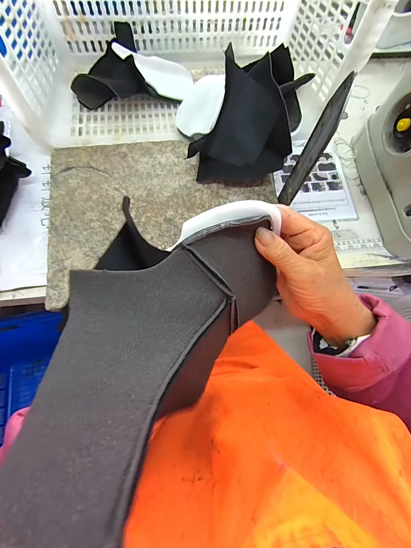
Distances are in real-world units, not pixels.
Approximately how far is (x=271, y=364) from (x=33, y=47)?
2.222ft

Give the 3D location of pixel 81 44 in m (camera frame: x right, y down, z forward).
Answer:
(-0.255, -0.472, 0.524)

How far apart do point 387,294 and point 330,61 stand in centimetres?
89.3

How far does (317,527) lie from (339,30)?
0.637 meters

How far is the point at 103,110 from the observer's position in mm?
520

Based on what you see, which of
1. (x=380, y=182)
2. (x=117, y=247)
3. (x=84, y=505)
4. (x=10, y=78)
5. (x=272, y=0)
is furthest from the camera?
(x=272, y=0)

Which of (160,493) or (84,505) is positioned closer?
(84,505)

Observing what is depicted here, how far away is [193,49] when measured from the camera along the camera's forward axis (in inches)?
22.16

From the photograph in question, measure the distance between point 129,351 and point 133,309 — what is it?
0.099ft

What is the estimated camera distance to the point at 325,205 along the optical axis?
494mm

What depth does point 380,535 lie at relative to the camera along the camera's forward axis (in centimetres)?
14.2

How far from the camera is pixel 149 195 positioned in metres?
0.445

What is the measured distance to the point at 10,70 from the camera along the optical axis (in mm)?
379

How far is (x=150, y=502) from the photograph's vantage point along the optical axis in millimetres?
174

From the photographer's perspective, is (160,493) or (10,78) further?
(10,78)

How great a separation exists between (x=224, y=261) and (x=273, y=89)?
0.338 meters

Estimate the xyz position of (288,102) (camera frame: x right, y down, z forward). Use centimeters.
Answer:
(16.8, -34.6, 51.3)

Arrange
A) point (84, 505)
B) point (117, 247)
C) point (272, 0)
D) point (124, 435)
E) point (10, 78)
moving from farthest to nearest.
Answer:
point (272, 0) > point (10, 78) > point (117, 247) > point (124, 435) > point (84, 505)

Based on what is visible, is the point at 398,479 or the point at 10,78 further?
the point at 10,78

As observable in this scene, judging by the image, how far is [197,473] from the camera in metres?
0.205

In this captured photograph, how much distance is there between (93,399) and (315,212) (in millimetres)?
477

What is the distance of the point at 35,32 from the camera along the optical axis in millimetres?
449

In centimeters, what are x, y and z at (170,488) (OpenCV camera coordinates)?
(-2.5, 15.8, 18.7)
